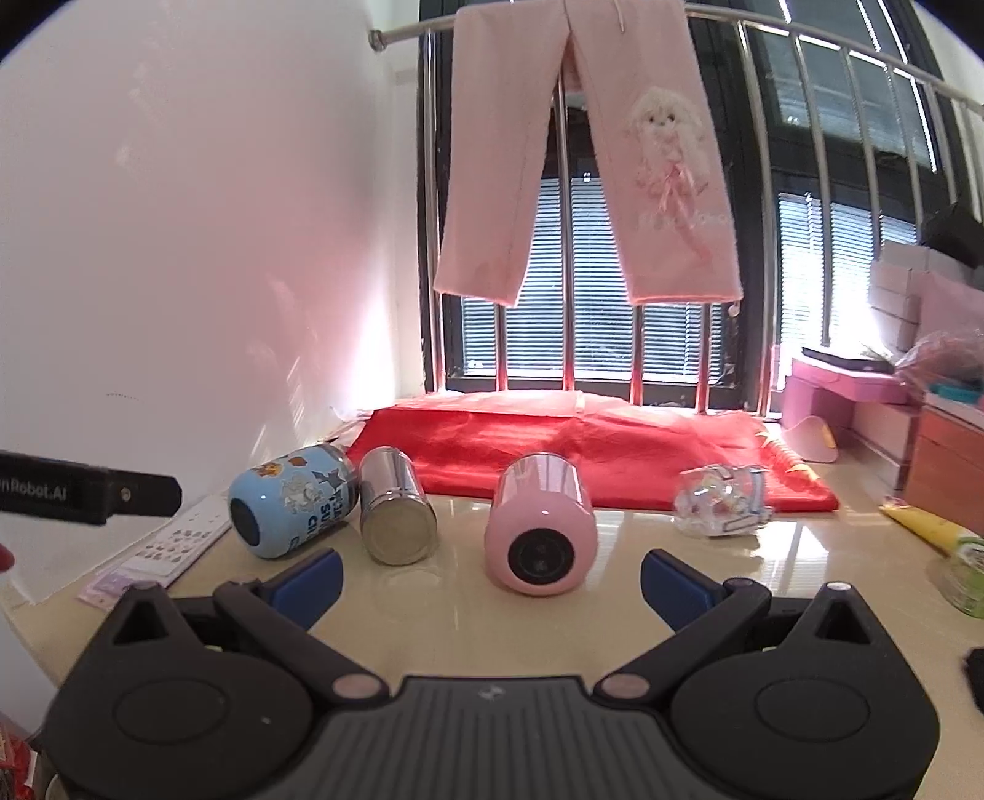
For my lab report, what is the width of the pink cup?
(A) 7.5 cm
(B) 1.5 cm
(C) 2.6 cm
(D) 4.4 cm
=> A
Along the viewing direction, how far away is the pink cup?
(A) 30.1 cm
(B) 103.1 cm
(C) 55.7 cm
(D) 190.6 cm
=> A
depth from camera for the red cloth seen at <630, 454>
(A) 228.8 cm
(B) 58.3 cm
(C) 92.0 cm
(D) 145.1 cm
=> B
